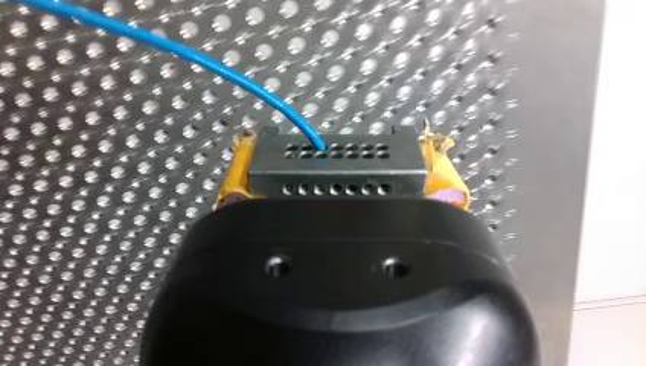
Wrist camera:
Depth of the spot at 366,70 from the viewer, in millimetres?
The z-distance from the camera to the spot at 366,70 is 278 mm.
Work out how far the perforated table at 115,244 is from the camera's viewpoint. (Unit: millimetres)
Seen from the camera, the perforated table at 115,244 lies at a depth of 353 mm.
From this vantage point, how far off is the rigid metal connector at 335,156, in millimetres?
The depth at the rigid metal connector at 335,156 is 129 mm.
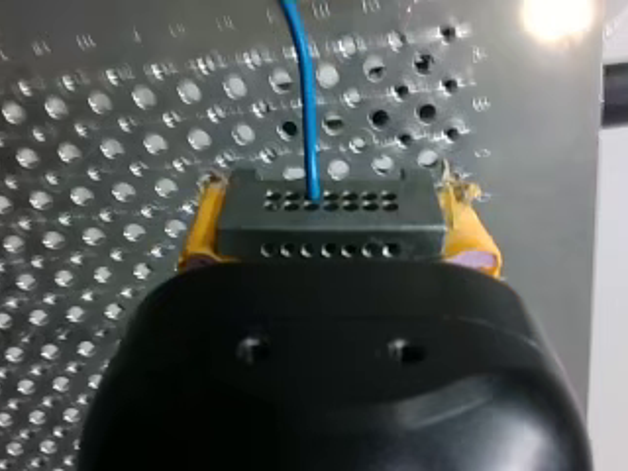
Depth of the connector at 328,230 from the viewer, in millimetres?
The z-distance from the camera to the connector at 328,230 is 120 mm.
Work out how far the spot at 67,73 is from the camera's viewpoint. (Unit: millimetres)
Seen from the camera, the spot at 67,73 lies at a depth of 255 mm.
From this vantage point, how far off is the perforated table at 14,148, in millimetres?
The depth at the perforated table at 14,148 is 268 mm.
